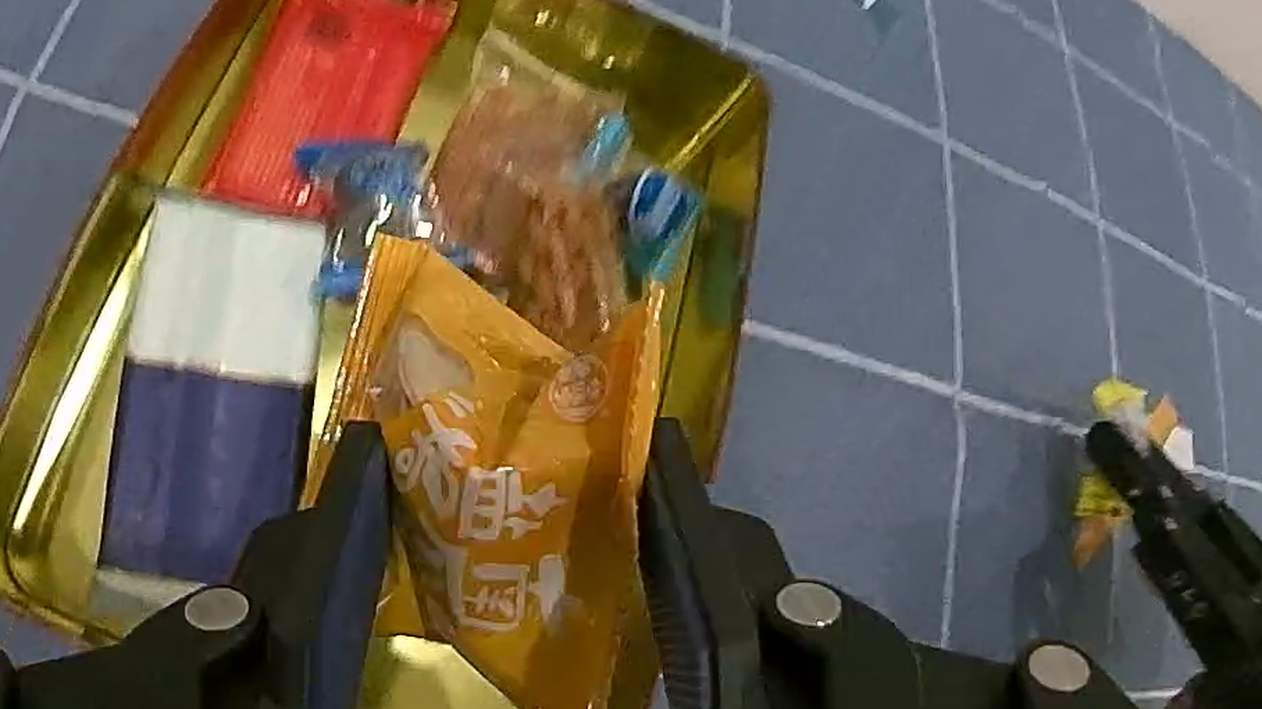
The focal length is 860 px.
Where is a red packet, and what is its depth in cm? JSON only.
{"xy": [338, 89], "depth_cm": 27.4}
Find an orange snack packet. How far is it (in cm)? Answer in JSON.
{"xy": [503, 477], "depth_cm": 10.9}
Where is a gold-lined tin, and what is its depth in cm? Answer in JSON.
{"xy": [32, 395], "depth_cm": 19.1}
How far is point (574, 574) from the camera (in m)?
0.107
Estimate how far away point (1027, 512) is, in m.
0.307
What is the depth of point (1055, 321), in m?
0.355
